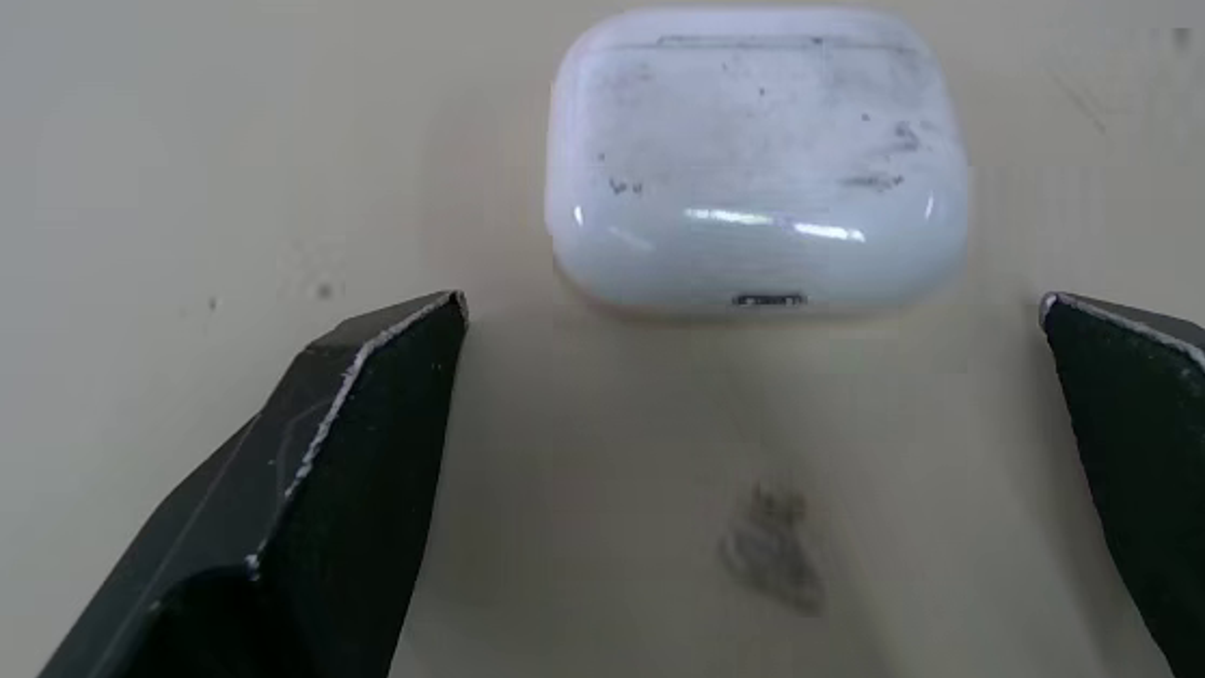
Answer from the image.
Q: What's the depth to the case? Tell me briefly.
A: Looks like 9.6cm.
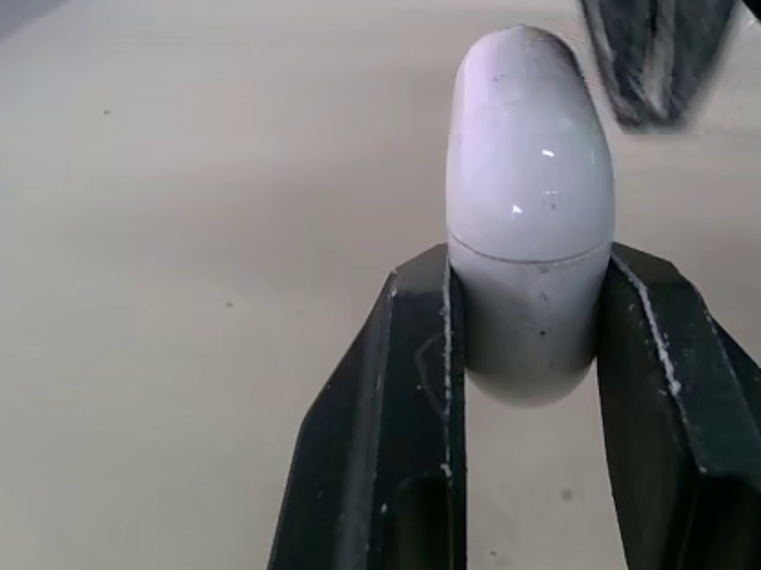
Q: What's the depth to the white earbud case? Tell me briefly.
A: Looks like 7.7cm.
